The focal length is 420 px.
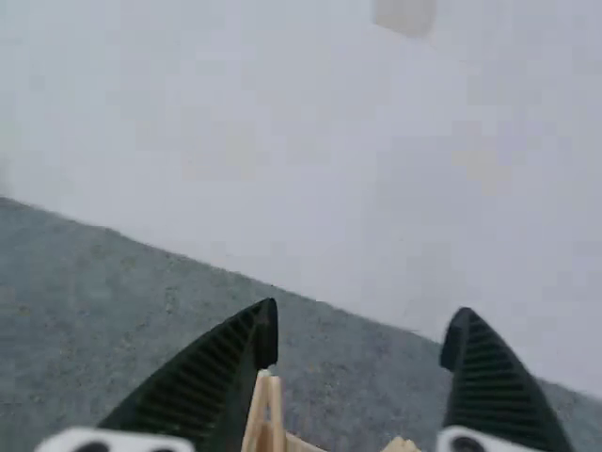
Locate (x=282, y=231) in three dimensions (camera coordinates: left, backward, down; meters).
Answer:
(0.035, -0.532, 0.006)

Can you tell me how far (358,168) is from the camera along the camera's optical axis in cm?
47.7

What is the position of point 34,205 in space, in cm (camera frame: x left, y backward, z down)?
(36.7, -56.6, -2.8)

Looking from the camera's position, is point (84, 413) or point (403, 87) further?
point (403, 87)

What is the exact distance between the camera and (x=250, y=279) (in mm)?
546

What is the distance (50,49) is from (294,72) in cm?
28.4

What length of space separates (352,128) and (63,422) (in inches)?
14.88

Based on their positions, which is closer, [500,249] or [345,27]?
[345,27]

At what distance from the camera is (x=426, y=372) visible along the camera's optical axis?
1.595 feet

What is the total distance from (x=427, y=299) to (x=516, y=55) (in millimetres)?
291

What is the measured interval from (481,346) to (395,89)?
0.376 m

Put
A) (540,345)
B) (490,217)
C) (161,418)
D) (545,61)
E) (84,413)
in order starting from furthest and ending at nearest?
(540,345) > (490,217) > (545,61) > (84,413) > (161,418)

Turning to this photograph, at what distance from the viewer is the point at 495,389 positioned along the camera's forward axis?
87 millimetres

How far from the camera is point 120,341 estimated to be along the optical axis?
42.1 cm

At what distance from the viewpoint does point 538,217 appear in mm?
463

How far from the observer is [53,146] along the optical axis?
1.758 feet

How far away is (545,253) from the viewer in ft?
1.574

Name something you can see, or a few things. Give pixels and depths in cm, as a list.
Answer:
- plain white wall [283, 113]: 46.7 cm
